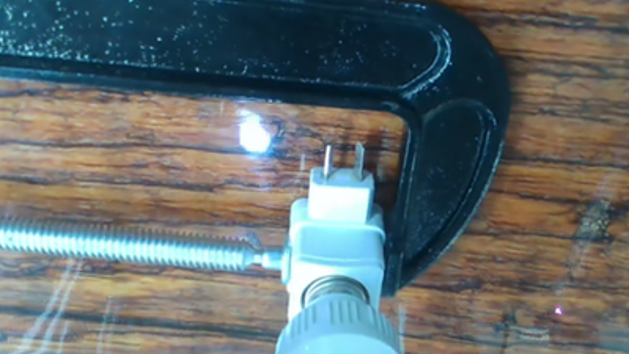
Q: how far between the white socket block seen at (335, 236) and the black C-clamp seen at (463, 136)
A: roughly 6.8 cm
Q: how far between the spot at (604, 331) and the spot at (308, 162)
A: roughly 18.8 cm
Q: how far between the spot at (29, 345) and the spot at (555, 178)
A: roughly 28.4 cm
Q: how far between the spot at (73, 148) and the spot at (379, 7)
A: roughly 14.7 cm
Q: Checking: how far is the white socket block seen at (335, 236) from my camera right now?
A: roughly 30.3 cm
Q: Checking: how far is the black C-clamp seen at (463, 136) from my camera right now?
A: roughly 28.6 cm
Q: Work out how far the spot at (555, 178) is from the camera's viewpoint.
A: roughly 31.5 cm
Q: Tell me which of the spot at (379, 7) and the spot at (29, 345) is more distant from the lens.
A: the spot at (29, 345)
